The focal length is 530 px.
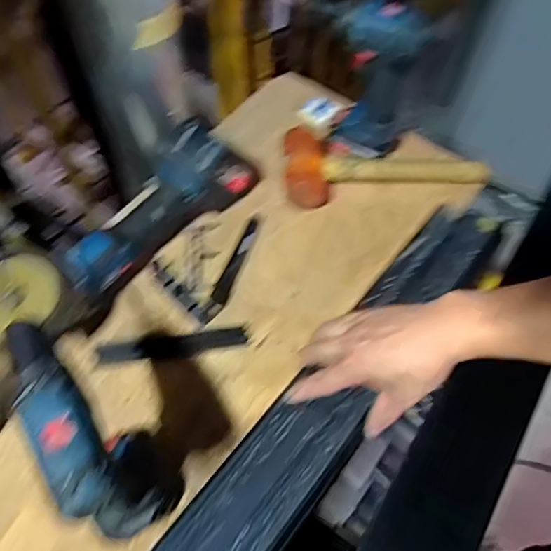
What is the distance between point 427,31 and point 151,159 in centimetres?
40.6

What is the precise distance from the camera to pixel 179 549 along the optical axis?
0.48 metres

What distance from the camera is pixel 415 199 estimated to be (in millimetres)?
730

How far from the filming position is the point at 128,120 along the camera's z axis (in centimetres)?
74.1

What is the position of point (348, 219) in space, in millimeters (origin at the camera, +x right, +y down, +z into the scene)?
(99, -76, 714)

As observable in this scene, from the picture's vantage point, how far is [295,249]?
0.69m

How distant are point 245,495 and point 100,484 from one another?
0.19m

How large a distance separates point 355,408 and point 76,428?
0.875ft

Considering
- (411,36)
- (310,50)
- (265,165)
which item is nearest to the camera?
(411,36)

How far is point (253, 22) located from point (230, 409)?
0.80 m

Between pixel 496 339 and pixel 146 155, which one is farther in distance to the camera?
pixel 146 155

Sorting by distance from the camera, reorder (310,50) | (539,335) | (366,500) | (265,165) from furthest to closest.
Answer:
(310,50)
(366,500)
(265,165)
(539,335)

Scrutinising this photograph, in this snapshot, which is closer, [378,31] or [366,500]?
[378,31]

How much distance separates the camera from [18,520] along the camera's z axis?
0.50 meters

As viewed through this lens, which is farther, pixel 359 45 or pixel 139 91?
pixel 139 91

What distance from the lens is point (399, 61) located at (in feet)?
2.11

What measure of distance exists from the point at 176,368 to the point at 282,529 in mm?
210

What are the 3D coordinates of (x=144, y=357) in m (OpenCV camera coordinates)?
(-0.148, 0.092, 0.596)

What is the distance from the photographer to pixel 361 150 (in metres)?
0.75

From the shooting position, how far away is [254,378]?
0.59 meters

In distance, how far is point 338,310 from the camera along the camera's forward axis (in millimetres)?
654

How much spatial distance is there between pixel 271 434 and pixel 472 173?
0.47m

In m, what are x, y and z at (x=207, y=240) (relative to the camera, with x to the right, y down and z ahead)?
(-0.088, -0.045, 0.686)
